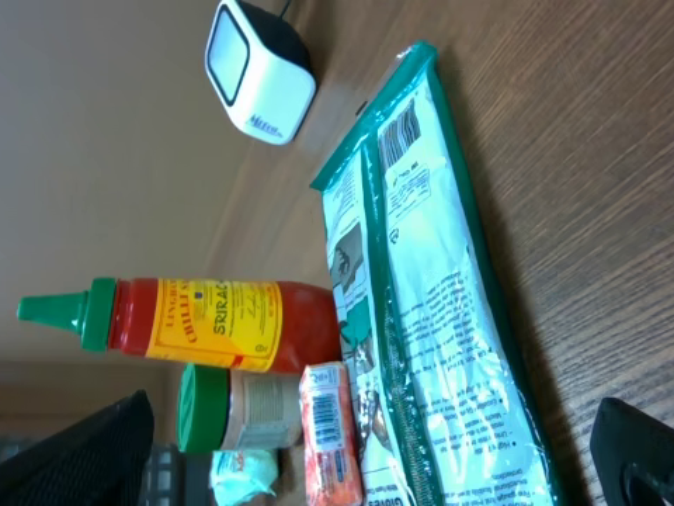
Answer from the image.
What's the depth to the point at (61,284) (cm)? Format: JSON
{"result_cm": 82.1}
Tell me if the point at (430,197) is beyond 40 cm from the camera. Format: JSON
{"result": false}
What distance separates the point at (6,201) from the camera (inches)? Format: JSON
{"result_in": 26.3}
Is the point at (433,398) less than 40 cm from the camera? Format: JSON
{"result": true}
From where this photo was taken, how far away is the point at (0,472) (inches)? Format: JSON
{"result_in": 2.6}
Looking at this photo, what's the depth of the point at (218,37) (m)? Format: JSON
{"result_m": 0.464}
